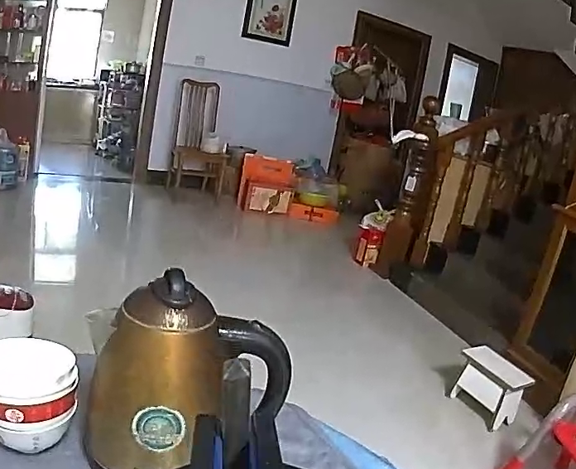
> Give the pixel coordinates of the brass kettle.
(174, 384)
> Compute the depth of the spot at (532, 151) in camera coordinates. Measure in meters.
Close to 3.43 m.
> Estimate depth: the spot at (549, 58). Measure in meters.
Maybe 4.88 m.
